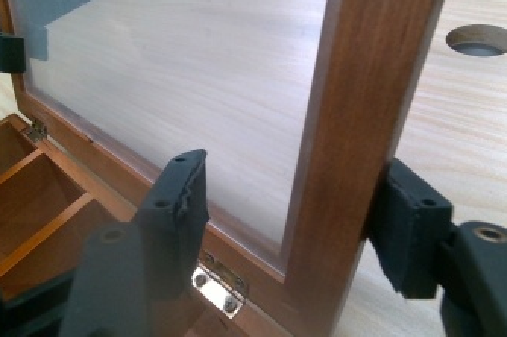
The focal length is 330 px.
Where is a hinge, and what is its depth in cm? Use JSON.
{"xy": [219, 284], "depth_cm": 10.2}
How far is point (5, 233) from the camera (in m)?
0.180
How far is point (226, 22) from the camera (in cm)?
9.2
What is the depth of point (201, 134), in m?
0.110
